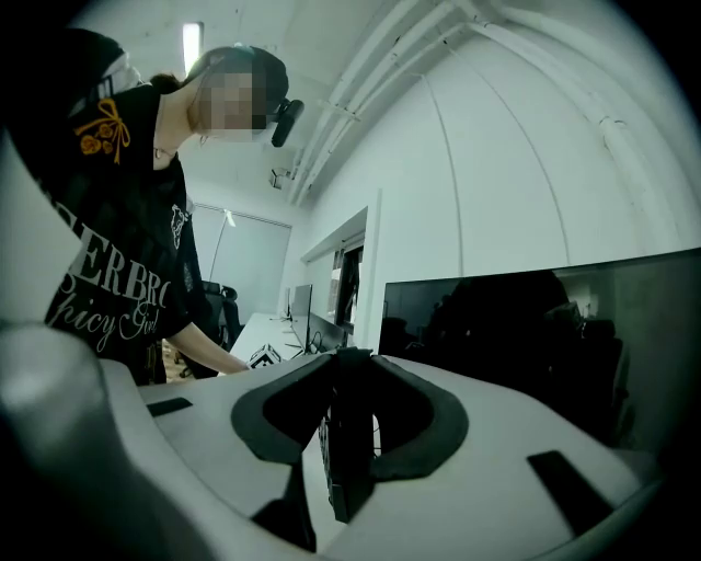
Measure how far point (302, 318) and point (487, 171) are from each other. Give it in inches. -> 44.5
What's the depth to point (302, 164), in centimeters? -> 195.9
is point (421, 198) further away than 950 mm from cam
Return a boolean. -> False
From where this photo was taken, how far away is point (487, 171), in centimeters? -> 41.0
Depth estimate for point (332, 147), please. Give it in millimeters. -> 1627
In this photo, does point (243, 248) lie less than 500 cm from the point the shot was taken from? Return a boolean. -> True
